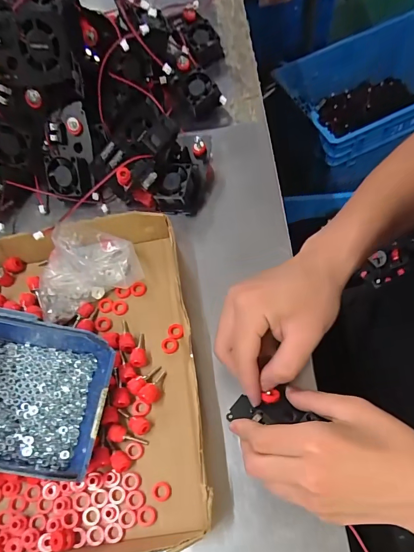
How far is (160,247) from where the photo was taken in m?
0.409

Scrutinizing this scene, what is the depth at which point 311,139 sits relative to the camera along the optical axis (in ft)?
4.180

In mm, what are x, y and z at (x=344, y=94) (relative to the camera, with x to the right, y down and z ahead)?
(497, -598, 1484)

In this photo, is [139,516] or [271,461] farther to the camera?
[139,516]

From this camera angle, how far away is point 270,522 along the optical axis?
0.791 ft

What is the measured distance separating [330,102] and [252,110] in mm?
1099

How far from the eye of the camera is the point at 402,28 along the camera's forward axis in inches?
53.38

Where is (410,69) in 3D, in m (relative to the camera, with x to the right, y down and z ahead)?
(0.676, -0.626, 1.383)

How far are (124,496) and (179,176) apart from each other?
336 millimetres

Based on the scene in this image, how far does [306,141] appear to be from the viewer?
1.279 m

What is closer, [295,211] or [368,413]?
[368,413]

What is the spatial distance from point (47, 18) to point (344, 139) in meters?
0.958

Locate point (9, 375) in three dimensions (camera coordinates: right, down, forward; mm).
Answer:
(-186, 99, 309)

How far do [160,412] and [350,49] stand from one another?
4.765 ft

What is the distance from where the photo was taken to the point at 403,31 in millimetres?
1347

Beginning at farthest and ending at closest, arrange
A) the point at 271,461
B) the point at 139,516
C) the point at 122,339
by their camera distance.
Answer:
the point at 122,339
the point at 139,516
the point at 271,461

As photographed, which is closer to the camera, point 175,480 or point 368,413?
point 368,413

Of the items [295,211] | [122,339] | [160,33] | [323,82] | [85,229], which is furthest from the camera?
[323,82]

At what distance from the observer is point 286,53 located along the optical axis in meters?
1.867

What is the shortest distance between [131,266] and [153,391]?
14.4 cm

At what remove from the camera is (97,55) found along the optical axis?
470 mm

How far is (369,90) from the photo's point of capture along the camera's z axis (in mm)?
1444

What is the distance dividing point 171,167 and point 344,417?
1.071 feet
